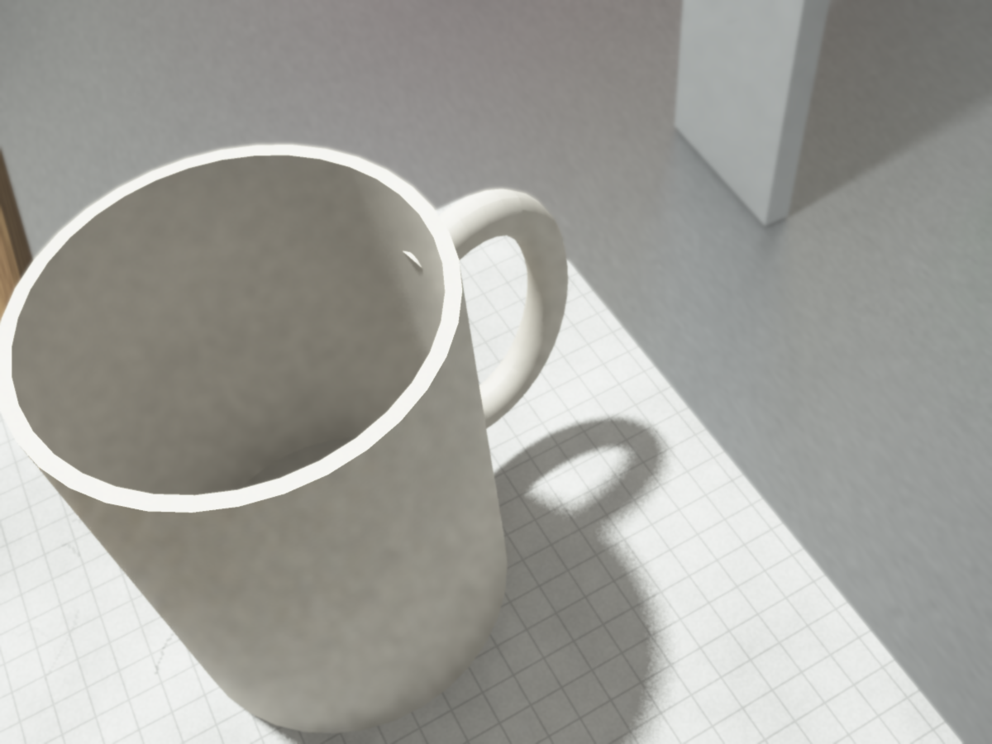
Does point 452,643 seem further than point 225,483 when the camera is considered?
No

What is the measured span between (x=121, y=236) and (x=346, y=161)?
1.88 inches

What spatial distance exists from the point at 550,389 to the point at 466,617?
0.08 meters

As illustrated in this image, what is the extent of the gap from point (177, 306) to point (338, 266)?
0.04 m

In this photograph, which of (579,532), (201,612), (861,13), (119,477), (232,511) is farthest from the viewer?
(861,13)

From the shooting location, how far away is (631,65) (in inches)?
71.95

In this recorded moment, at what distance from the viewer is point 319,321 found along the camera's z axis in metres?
0.26

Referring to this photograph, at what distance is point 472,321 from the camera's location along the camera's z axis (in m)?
0.32

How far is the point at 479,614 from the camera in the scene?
0.25 m

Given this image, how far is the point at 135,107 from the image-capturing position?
1.87 metres

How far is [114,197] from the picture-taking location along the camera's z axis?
0.21 metres

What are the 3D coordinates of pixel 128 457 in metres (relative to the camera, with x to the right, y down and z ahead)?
(-0.081, 0.019, 0.237)

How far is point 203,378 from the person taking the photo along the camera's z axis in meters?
0.26

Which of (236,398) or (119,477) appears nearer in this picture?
(119,477)

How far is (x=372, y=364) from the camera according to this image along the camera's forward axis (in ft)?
0.87

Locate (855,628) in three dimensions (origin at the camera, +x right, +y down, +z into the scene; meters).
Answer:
(0.086, 0.062, 0.257)

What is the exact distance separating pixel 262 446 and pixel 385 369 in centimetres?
4.5
